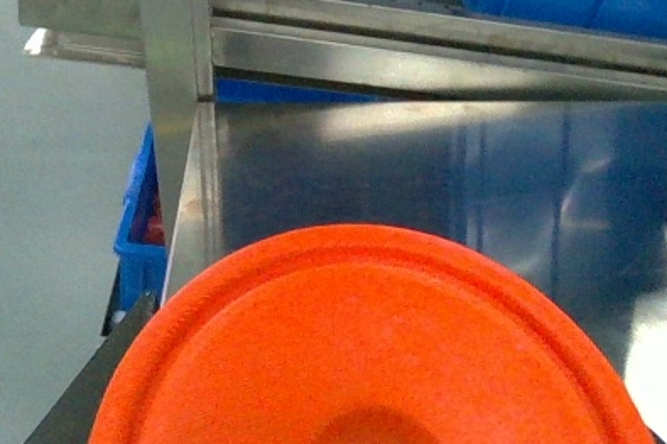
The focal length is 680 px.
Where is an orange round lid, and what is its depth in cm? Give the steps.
Location: (353, 390)
Edges: (107, 392), (625, 392)
Size in the image = 625 - 107 = 518 px
Physical size ≈ 5.1 cm
Distance = focal length * physical size / size in the image = 680 * 5.1 / 518 = 6.7 cm
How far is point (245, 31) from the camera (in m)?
0.667
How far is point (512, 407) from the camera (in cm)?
6.5
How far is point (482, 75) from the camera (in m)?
0.699
